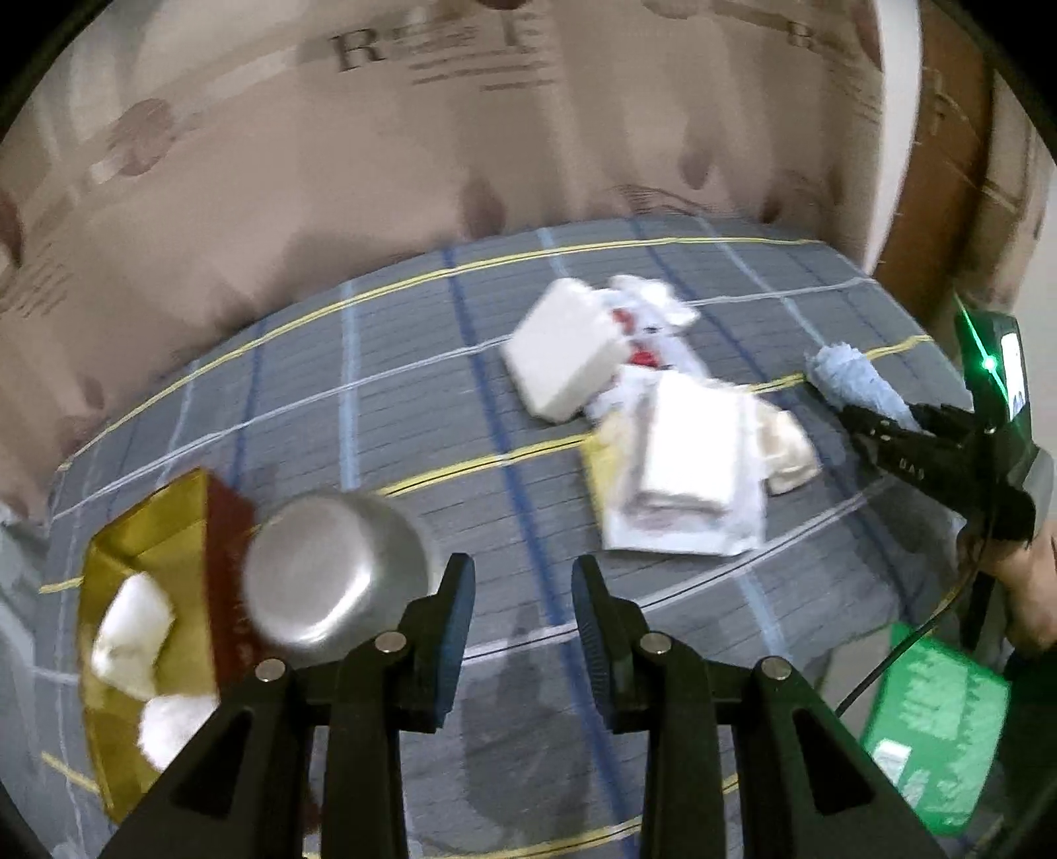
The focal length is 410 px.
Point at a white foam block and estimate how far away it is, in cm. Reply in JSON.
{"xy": [567, 350], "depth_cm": 23.7}
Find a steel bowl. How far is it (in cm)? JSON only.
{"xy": [335, 567], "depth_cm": 17.4}
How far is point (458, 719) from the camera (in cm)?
16.5
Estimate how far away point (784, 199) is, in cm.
41.6
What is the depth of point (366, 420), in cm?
28.0
